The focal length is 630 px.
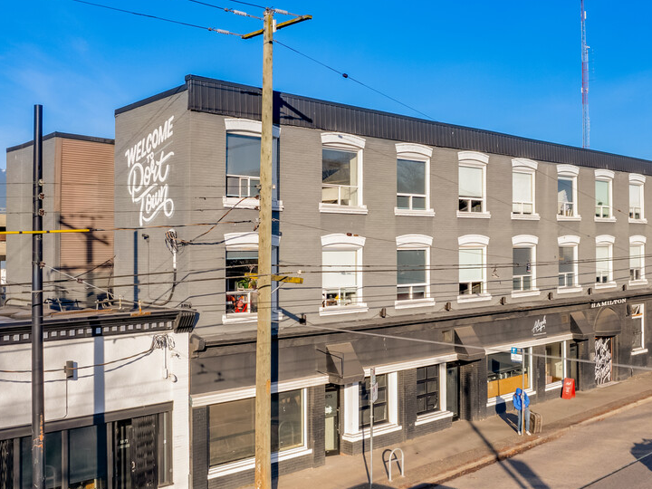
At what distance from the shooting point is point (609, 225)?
31752 millimetres

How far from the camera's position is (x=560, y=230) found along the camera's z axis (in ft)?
94.8

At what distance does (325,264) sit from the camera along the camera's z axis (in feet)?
67.1

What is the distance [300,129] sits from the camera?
20.1 m

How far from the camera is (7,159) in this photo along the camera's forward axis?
26.7 metres

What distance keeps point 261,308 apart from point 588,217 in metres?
21.4

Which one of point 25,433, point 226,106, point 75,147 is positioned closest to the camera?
point 25,433

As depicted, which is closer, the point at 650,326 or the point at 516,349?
the point at 516,349

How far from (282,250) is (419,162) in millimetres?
7101

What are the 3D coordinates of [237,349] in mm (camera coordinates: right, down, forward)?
(-2468, 2954, 18052)

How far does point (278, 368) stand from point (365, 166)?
24.3 ft

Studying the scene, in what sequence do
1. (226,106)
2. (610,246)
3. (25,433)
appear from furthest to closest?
(610,246) > (226,106) > (25,433)

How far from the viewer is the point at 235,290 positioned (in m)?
18.6

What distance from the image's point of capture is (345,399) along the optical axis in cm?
2058

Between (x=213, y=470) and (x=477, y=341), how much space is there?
11389mm

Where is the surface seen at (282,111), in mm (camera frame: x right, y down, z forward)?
(-1298, -4001, 19629)

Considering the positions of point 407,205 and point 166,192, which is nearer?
point 166,192

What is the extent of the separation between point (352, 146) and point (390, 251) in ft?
12.7

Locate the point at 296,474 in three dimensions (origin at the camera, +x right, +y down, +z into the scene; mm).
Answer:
(-881, 6907, 18933)

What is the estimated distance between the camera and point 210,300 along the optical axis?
17905 mm

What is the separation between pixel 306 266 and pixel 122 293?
6.31 m

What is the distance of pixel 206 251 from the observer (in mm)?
18000

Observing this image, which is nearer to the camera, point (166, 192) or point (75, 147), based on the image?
point (166, 192)
